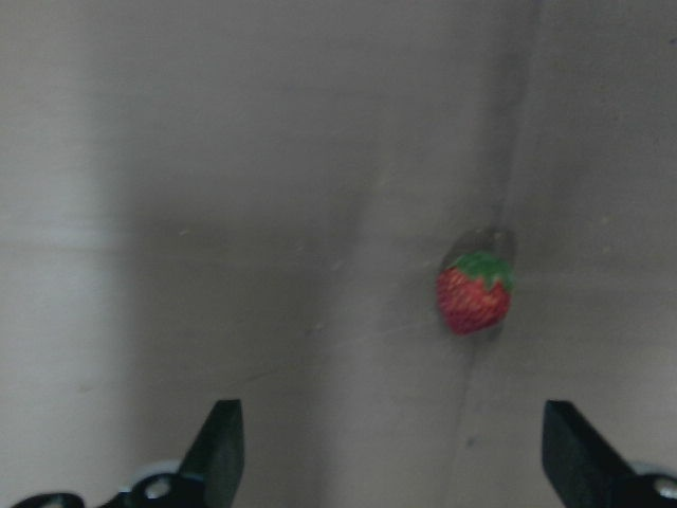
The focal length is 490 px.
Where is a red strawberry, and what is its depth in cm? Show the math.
Position in the image: (476, 286)
Edges: (438, 304), (512, 277)
Size in pixels = sqrt((512 - 438)^2 + (304 - 277)^2) = 79 px
Physical size: about 3.2 cm
Depth = focal length * physical size / size in pixels = 490 * 3.2 / 79 = 19.8 cm
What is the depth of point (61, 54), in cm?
16.7
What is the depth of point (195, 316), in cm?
19.0
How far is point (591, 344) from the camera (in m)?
0.210
